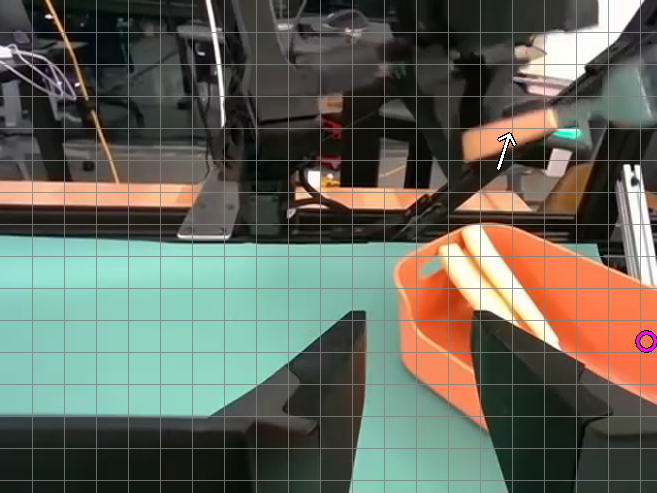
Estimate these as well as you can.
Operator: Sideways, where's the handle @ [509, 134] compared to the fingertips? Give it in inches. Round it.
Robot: 3 inches right
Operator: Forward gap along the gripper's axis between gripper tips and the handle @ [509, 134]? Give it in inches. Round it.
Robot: Approximately 7 inches
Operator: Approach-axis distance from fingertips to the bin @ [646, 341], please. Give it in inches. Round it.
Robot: Approximately 7 inches
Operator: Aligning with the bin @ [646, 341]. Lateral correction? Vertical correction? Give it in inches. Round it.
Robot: 7 inches right and 4 inches down
